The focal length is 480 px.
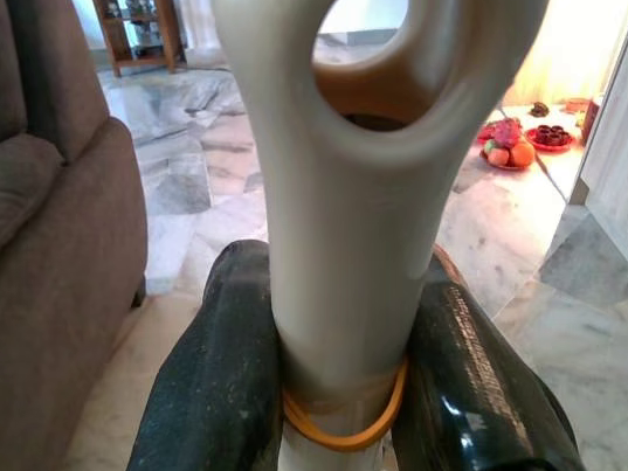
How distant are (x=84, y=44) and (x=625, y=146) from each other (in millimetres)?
1156

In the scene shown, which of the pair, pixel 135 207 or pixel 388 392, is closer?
pixel 388 392

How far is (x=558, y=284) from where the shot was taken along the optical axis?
1.099m

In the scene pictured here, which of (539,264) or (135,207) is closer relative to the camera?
(135,207)

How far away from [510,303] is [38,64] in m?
1.028

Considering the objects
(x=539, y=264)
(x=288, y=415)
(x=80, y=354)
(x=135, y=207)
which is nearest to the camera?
(x=288, y=415)

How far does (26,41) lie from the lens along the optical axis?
0.750 meters

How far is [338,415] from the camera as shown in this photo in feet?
0.232

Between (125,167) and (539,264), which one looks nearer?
(125,167)

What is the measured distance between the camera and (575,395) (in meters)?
0.884

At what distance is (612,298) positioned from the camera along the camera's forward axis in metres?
1.061

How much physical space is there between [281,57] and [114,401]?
3.279ft

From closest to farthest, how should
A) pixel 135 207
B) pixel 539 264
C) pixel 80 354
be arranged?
pixel 80 354 < pixel 135 207 < pixel 539 264

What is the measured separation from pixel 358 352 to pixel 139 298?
1107 millimetres

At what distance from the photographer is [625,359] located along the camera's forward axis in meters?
0.938

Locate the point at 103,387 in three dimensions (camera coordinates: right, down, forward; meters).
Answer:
(-0.420, 0.302, 0.931)

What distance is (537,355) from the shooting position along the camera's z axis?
0.949m

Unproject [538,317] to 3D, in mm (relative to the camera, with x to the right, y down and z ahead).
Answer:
(473, 172, 1026)

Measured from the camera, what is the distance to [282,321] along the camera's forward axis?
6.4 cm

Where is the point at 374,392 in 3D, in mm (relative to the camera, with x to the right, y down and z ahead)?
(9, 22, 69)

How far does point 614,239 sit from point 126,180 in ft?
3.715

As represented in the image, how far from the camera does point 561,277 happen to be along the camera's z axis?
43.92 inches
